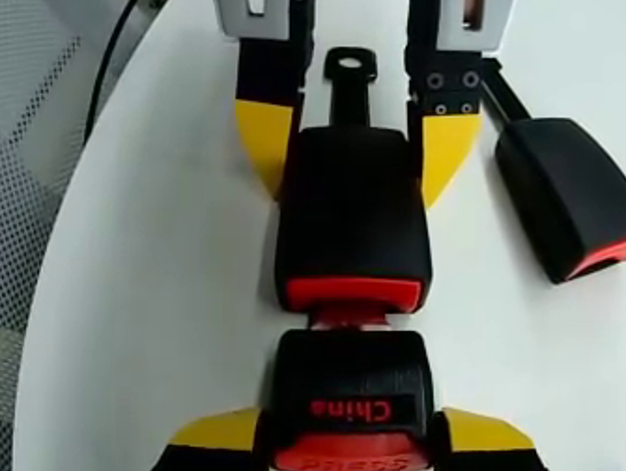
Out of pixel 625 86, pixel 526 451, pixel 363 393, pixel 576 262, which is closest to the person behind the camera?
pixel 526 451

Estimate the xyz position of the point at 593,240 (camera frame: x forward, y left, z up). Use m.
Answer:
(0.123, -0.105, -0.003)

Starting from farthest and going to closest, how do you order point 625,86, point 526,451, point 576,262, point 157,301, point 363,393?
point 625,86
point 157,301
point 576,262
point 363,393
point 526,451

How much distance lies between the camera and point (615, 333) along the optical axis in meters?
0.135

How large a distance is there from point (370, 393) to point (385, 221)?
0.189 ft

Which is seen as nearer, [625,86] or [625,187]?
[625,187]

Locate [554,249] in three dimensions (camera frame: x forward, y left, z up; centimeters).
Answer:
(13.9, -9.7, -0.6)

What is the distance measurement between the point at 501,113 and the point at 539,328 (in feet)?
0.381

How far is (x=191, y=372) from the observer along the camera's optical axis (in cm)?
14.2

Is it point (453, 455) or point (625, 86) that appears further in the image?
point (625, 86)

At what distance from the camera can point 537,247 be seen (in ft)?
0.509

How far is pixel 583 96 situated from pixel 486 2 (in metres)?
0.152

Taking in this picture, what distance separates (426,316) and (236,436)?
0.088 m

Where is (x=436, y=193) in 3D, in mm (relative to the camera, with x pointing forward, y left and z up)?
(154, -50, 17)

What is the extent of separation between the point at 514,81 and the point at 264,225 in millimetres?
173

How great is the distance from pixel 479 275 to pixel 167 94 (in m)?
0.193

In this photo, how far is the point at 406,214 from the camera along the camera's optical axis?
13.6cm

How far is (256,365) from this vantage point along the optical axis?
0.142 m

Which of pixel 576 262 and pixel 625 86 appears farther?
pixel 625 86

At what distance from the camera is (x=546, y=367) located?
5.25 inches

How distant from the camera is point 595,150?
0.476ft

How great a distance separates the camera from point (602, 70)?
0.708 ft

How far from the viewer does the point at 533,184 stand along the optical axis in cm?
14.7
